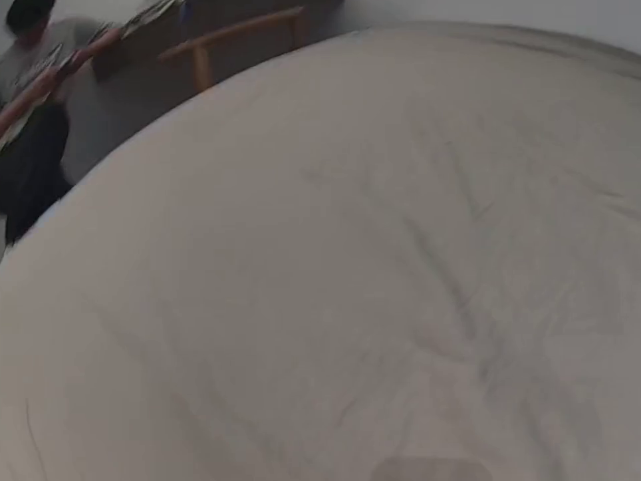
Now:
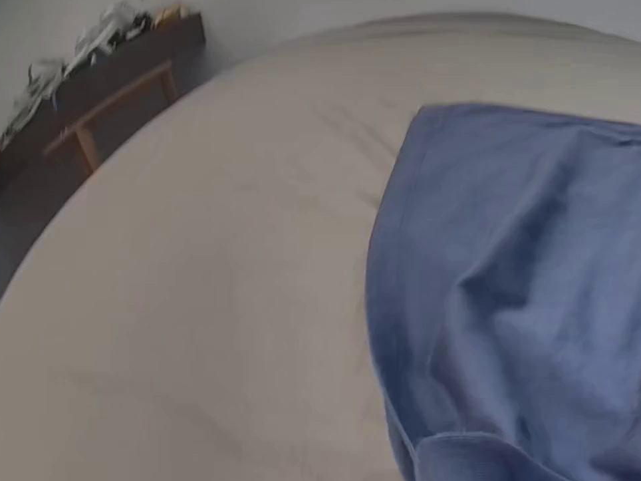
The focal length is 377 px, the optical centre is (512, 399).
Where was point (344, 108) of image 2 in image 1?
[441, 118]
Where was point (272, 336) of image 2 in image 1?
[280, 363]
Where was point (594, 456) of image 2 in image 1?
out of view
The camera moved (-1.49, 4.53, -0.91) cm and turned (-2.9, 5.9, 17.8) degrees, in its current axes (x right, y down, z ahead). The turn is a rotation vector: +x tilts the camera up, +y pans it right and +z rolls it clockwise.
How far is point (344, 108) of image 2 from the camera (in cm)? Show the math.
Same point in image 1: (441, 118)
Lens distortion: too large to triangulate
Estimated depth ≈ 30.8 cm
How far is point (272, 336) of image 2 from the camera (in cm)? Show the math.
Same point in image 1: (280, 363)
Lens distortion: too large to triangulate
Estimated depth ≈ 16.5 cm
